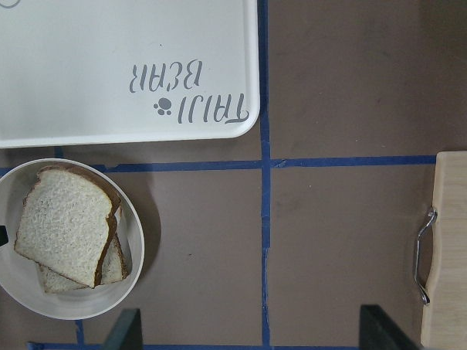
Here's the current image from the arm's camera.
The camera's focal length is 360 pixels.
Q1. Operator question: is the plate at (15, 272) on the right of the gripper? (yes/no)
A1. No.

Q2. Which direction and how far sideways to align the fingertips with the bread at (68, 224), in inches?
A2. Left by 7.3 inches.

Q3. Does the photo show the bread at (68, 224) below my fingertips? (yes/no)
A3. No.

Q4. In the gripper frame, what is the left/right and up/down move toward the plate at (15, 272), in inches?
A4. Left by 10.6 inches, down by 3.1 inches.

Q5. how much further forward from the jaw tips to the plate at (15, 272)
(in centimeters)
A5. About 27.3 centimeters.

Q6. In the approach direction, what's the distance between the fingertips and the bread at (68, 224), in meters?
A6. About 0.240 meters.

